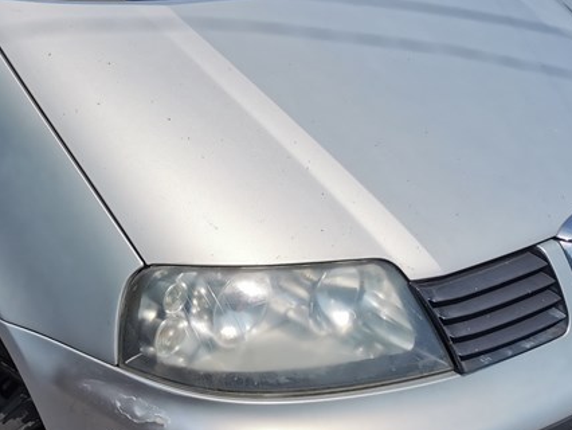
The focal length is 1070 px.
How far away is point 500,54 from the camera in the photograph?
2.37 m

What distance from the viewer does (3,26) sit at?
199 cm

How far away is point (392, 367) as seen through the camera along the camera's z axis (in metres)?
1.84

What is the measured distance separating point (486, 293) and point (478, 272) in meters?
0.04

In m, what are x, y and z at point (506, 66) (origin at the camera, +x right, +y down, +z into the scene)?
(0.47, -0.32, 2.34)

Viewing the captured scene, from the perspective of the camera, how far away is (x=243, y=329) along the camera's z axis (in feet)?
5.89

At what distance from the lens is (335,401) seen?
1806 millimetres

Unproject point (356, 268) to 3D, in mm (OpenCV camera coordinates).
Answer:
(116, 88, 1845)

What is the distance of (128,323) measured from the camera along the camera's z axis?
1795 mm

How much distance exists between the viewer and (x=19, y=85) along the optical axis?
1.92m

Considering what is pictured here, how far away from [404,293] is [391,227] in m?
0.12

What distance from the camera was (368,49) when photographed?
2.23m

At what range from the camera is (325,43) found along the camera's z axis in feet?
7.20

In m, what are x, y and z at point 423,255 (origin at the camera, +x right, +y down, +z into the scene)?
(0.23, 0.07, 1.88)
